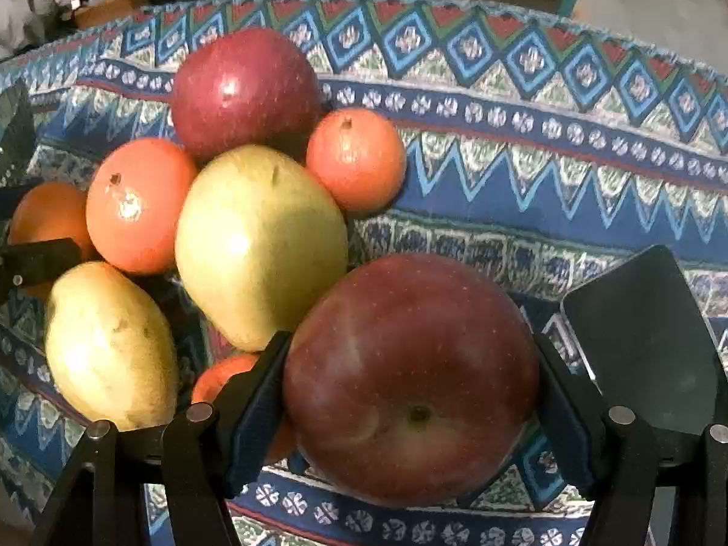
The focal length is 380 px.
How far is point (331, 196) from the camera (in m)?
0.138
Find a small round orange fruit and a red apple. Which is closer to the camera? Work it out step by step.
Small round orange fruit: pixel (357, 152), depth ~ 14.5 cm
Red apple: pixel (411, 369), depth ~ 7.6 cm
Compare the depths: 7.6 < 14.5
Closer: red apple
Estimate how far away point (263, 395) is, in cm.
7.9
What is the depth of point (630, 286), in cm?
15.6
